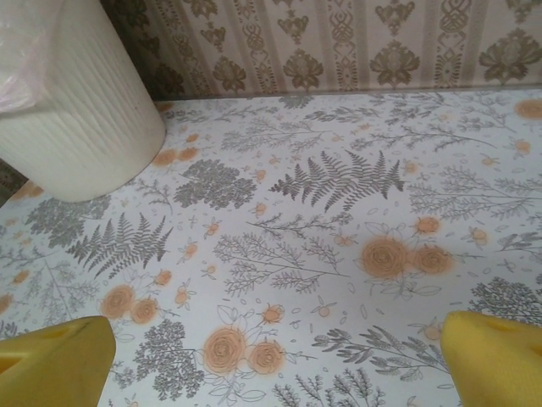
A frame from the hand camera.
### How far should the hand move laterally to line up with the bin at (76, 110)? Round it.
Left 0.25 metres

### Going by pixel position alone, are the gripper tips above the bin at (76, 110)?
No

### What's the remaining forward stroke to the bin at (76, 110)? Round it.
0.36 metres

